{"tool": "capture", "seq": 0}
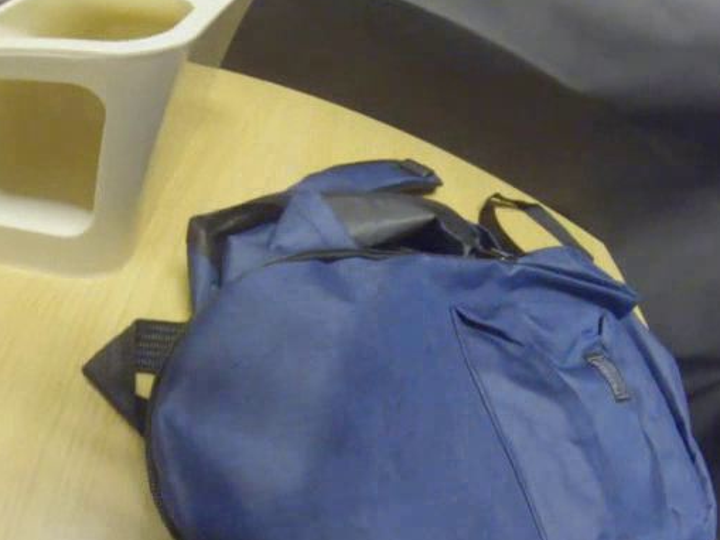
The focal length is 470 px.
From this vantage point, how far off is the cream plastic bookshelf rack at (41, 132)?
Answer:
roughly 7.4 inches
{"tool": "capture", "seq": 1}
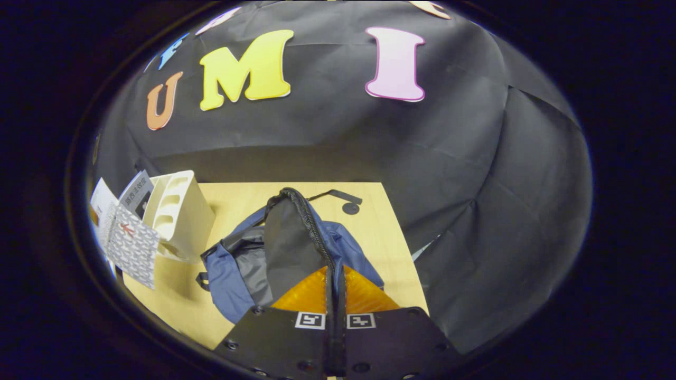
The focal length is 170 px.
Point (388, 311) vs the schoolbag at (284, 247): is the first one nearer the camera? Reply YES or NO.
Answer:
YES
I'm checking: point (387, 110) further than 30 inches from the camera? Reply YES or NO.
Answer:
NO
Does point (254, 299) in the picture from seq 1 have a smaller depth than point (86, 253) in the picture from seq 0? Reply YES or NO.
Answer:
NO
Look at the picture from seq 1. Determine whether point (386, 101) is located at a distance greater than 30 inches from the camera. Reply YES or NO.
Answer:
NO
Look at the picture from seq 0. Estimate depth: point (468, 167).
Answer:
roughly 25.2 inches
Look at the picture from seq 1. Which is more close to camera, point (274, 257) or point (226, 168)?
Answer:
point (274, 257)
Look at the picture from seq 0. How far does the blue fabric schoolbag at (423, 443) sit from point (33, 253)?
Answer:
roughly 9.5 inches
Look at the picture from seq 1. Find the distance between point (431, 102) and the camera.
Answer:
roughly 14.4 inches
